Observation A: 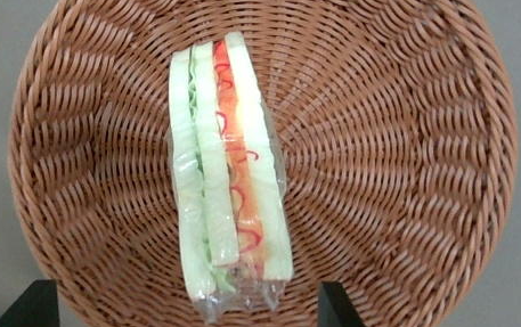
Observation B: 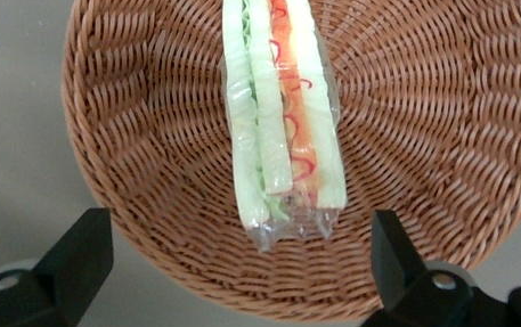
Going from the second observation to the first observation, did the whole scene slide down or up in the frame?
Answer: down
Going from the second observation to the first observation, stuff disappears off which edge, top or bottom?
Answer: bottom
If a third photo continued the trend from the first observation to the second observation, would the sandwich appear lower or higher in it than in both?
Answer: higher
